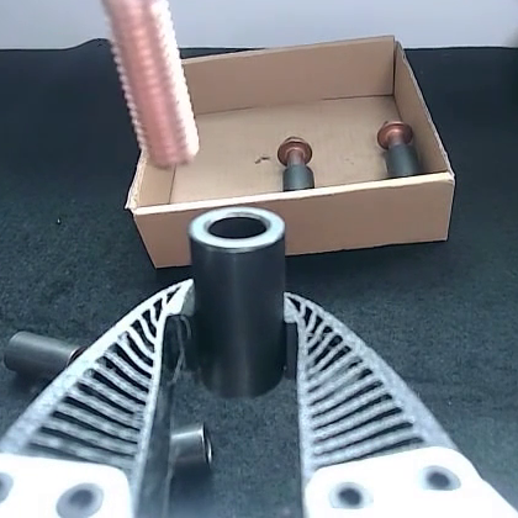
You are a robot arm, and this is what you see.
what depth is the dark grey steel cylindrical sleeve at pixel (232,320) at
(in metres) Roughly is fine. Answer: Close to 0.12 m.
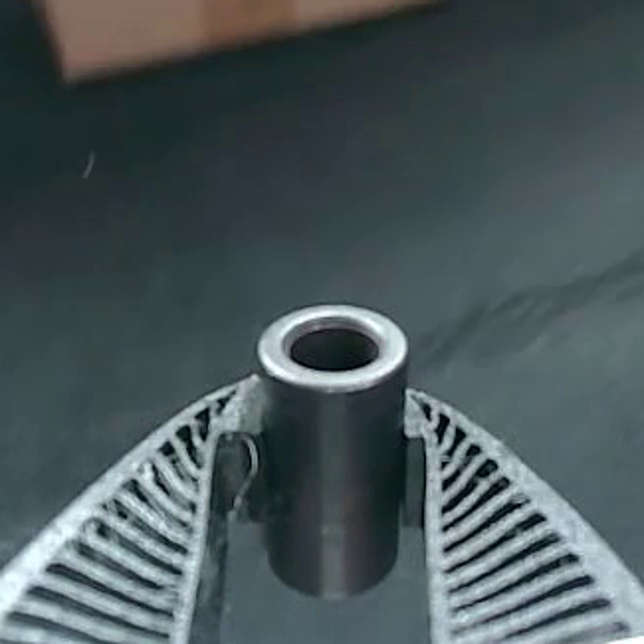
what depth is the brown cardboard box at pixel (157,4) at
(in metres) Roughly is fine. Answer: Close to 0.45 m.
